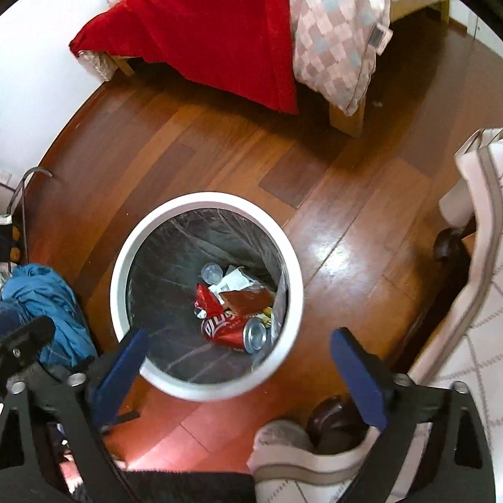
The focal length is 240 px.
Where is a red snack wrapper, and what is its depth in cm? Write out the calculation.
Position in the image: (206, 304)
Edge pixels: (207, 287), (209, 317)
Span in pixels = sqrt((209 - 207)^2 + (317 - 287)^2) = 30 px
True span: about 5.5 cm
Distance from the camera = focal length * true span / span in pixels = 240 * 5.5 / 30 = 44.0 cm
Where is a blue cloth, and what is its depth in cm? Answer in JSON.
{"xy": [35, 290], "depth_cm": 49.3}
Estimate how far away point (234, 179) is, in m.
0.598
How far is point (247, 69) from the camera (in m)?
0.433
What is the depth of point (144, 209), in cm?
67.4
